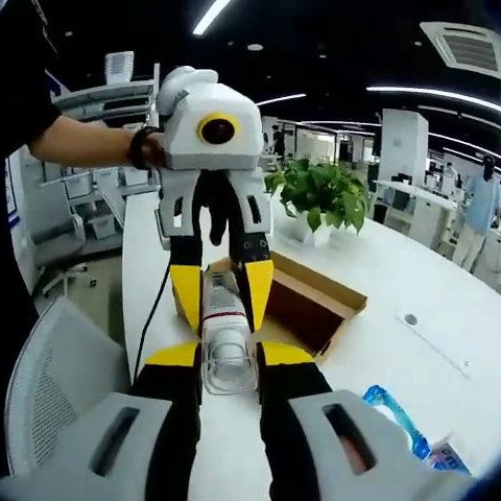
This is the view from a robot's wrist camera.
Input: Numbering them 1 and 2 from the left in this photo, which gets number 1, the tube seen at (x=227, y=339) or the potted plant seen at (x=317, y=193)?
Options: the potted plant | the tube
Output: the tube
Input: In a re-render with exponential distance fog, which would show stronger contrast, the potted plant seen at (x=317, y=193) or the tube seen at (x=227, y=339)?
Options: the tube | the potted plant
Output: the tube
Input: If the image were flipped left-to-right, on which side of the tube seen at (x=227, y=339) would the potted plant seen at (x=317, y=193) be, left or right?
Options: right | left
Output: left
